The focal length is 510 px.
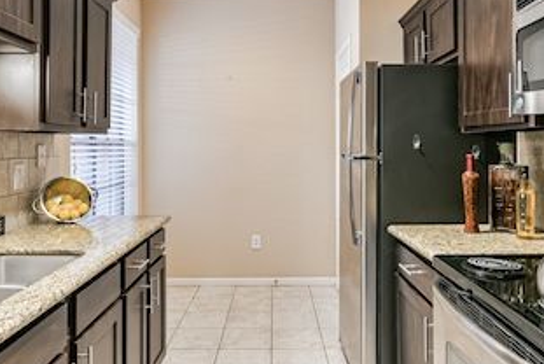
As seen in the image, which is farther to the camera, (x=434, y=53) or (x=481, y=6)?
(x=434, y=53)

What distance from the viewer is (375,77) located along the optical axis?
255cm

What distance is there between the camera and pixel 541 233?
7.53ft

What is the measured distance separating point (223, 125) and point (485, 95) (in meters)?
2.93

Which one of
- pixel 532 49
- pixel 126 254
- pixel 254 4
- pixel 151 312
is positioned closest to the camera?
pixel 532 49

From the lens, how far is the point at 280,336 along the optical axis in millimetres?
3589

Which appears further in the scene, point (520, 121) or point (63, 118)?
point (63, 118)

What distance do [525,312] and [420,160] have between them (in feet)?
4.54

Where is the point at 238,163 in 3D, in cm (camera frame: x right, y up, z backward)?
(-31, 18, -481)

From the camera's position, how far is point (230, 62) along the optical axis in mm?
4734

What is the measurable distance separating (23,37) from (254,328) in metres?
2.54

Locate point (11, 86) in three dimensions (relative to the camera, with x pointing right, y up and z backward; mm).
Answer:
(-1101, 407, -2151)

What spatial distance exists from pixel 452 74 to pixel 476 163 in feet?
1.50

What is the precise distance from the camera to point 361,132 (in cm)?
263

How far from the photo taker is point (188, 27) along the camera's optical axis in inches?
187

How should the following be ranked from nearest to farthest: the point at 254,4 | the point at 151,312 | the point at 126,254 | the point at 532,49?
the point at 532,49
the point at 126,254
the point at 151,312
the point at 254,4

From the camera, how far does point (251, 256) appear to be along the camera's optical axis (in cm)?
486

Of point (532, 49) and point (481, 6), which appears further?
point (481, 6)

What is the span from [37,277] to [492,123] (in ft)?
6.31

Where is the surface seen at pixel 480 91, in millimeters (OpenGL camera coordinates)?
(922, 403, -2256)

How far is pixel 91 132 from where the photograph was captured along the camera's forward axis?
283 centimetres

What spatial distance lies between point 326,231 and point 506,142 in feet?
7.98

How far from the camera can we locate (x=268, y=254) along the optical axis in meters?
4.86
